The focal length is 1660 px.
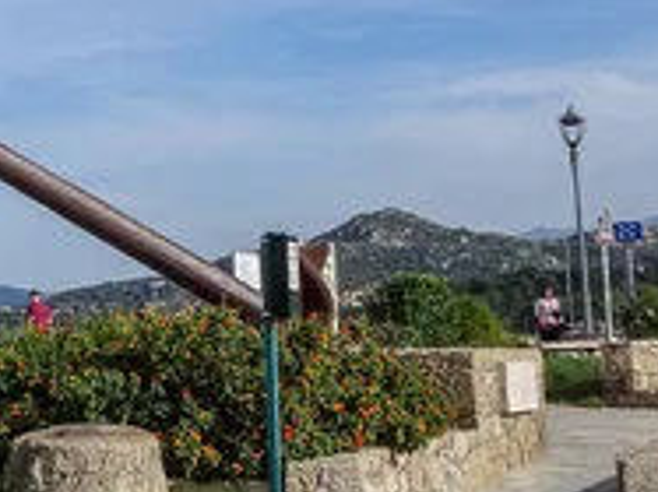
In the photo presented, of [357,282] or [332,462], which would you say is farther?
[357,282]

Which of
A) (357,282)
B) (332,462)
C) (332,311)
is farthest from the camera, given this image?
(357,282)

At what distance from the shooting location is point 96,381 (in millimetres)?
10240

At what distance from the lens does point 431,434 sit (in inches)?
451

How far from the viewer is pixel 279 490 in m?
9.20

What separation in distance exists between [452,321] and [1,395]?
14.1 meters

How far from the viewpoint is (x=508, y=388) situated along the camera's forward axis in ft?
43.2

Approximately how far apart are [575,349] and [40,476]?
18.5 meters

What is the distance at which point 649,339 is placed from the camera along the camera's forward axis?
2488cm

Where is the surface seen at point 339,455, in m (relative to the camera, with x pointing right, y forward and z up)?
(0.06, 9.83, -1.23)

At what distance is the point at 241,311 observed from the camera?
12467 mm

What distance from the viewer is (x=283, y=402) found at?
397 inches

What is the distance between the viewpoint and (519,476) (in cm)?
1316

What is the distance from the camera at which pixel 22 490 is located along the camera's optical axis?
26.3 ft

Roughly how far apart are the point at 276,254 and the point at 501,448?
4.62 meters

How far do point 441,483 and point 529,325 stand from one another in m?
29.5

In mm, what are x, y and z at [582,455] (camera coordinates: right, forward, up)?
(2184, 14720, -1817)

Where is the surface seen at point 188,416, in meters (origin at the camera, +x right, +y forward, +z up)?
(-0.84, 9.91, -1.02)

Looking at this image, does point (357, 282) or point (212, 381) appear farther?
point (357, 282)

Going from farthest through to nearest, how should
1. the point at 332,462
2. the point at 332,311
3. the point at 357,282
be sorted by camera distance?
the point at 357,282 > the point at 332,311 > the point at 332,462

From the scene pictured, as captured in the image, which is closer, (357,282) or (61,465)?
(61,465)

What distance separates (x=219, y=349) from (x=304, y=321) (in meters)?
1.30

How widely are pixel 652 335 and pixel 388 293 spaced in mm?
4688
